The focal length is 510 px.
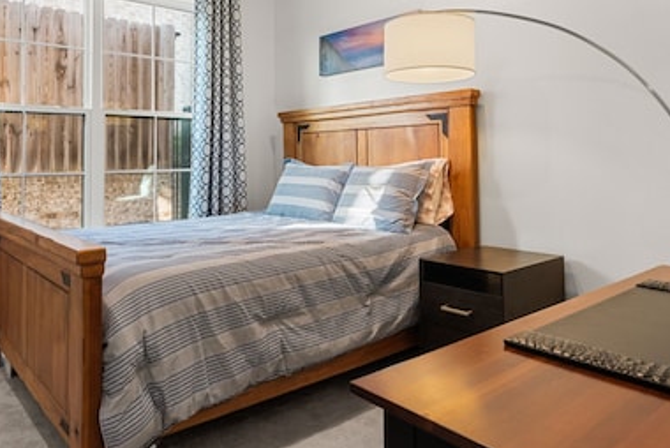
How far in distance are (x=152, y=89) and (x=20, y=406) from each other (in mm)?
2161

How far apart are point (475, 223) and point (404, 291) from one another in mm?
666

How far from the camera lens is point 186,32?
11.8ft

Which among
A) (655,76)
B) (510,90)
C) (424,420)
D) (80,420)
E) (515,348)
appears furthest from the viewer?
(510,90)

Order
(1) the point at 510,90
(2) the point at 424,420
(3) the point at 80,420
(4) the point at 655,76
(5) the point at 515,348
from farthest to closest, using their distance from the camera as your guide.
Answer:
(1) the point at 510,90 → (4) the point at 655,76 → (3) the point at 80,420 → (5) the point at 515,348 → (2) the point at 424,420

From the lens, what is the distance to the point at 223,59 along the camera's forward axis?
353cm

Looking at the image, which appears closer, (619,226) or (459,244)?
(619,226)

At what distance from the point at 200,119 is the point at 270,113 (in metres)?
0.72

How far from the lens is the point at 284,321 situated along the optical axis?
6.51 feet

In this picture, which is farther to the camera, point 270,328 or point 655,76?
point 655,76

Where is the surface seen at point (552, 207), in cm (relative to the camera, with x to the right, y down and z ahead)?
(105, -10, 264)

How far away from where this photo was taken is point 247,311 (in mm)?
1846

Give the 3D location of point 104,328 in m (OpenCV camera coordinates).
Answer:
(-0.70, 0.31, 1.51)

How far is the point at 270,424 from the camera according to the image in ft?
7.10

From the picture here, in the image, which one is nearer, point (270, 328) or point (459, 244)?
point (270, 328)

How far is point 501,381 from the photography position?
2.92ft

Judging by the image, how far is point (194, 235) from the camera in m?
2.51

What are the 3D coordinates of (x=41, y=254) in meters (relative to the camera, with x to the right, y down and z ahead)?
(-1.06, 0.11, 1.75)

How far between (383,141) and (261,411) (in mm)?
1736

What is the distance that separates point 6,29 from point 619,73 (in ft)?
10.8

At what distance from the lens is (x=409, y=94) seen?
315 cm

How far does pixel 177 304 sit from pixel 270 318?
410 mm

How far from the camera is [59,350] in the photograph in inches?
65.0
